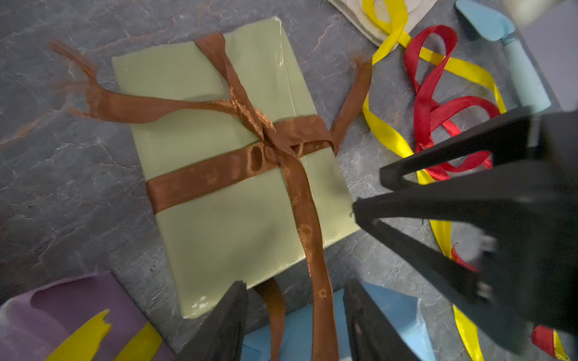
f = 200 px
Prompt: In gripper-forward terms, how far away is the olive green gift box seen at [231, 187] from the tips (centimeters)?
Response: 5.7

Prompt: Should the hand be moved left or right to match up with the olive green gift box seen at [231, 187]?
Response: left

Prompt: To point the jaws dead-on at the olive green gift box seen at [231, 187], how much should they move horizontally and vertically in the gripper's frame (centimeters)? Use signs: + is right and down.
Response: [-4.0, -2.1]

